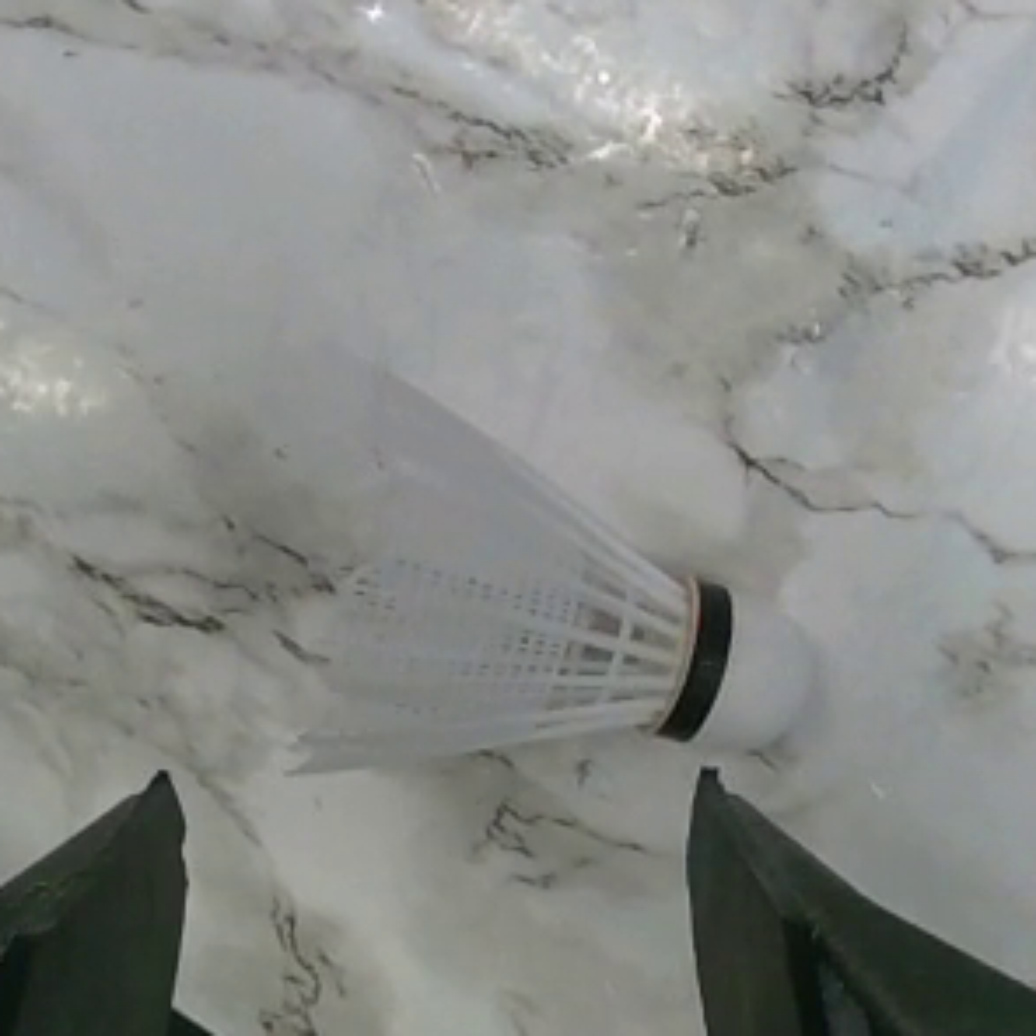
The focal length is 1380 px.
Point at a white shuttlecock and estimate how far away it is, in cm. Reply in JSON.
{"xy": [505, 624], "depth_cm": 23.9}
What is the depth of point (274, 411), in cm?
24.0
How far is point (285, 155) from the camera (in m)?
0.23
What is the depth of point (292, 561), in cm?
24.5
